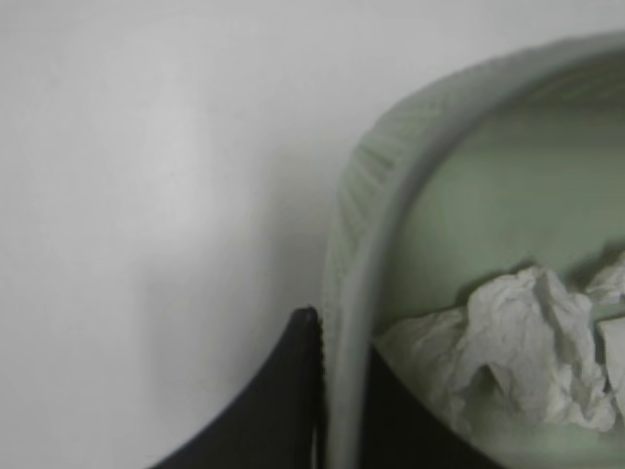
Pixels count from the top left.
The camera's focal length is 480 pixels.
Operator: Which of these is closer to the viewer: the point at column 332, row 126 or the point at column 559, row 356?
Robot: The point at column 559, row 356.
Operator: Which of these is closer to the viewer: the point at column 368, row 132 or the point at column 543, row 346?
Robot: The point at column 543, row 346.
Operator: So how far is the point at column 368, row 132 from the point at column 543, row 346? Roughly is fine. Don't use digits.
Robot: Twelve centimetres.
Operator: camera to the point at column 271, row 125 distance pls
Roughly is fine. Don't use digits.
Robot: Twenty-two centimetres.
